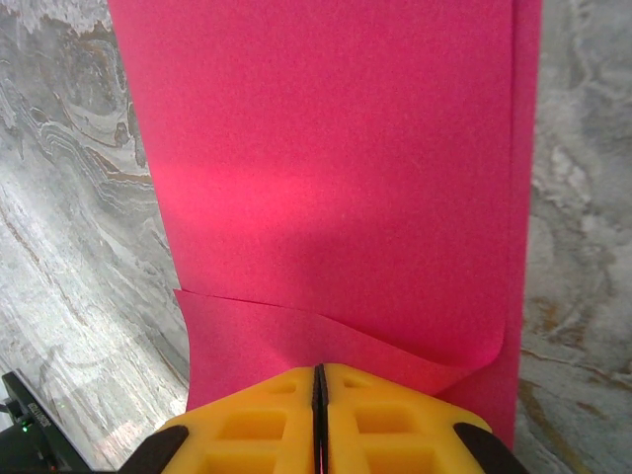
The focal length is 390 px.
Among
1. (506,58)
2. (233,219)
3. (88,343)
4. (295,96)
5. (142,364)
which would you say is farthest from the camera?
(88,343)

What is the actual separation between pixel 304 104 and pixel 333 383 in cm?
5.5

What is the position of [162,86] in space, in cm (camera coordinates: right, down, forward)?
(-3.9, -3.8, 9.6)

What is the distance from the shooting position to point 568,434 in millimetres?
62

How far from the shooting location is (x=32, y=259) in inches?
9.14

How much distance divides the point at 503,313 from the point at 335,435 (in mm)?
33

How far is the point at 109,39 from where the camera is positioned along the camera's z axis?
0.354 ft

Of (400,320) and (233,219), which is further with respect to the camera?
(233,219)

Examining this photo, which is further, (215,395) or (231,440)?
(215,395)

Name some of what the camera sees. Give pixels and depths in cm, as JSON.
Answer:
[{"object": "paper", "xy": [326, 168], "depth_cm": 7.4}]

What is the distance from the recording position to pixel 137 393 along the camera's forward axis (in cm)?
18.8

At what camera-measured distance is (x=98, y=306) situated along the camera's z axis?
184mm

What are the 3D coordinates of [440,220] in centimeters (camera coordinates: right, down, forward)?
(2.0, -0.3, 6.4)

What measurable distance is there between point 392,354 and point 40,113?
165mm

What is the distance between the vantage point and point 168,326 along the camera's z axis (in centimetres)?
14.2

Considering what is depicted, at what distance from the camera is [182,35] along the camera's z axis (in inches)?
3.39

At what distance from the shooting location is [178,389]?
15.5 cm
